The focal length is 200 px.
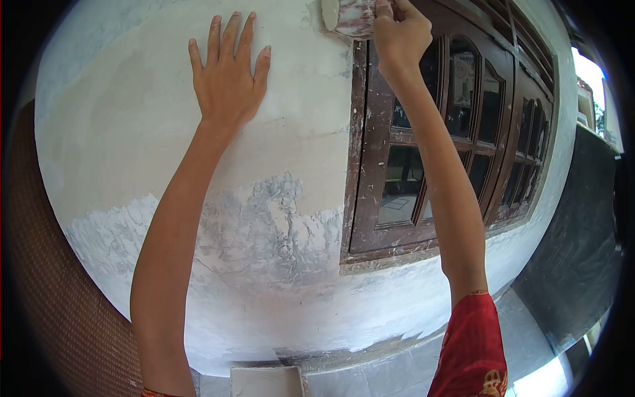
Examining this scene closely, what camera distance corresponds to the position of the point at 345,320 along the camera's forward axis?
1.969 ft

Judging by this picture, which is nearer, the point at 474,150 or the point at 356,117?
the point at 356,117

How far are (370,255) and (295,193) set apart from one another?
27.0 cm

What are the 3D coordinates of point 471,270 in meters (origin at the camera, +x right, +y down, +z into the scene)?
(0.177, 0.077, 0.174)

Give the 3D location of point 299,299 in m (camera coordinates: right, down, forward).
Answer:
(-0.045, 0.248, 0.482)

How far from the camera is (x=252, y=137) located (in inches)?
10.78

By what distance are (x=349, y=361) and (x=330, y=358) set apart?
0.213m

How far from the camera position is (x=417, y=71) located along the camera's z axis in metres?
0.158

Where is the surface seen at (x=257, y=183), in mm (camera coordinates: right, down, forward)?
(-94, -32, 312)

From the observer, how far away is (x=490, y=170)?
441 mm

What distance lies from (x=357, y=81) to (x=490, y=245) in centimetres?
78.1

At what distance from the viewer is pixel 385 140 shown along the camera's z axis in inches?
13.58

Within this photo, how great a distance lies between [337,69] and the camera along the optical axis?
24.2 centimetres

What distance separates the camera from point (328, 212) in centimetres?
36.2

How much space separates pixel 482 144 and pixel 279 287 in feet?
2.065

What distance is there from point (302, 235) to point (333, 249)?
0.078 metres

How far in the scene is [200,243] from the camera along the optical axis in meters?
0.348

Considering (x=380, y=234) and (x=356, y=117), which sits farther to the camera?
(x=380, y=234)

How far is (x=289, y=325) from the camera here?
0.564 m

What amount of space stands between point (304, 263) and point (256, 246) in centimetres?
10.8
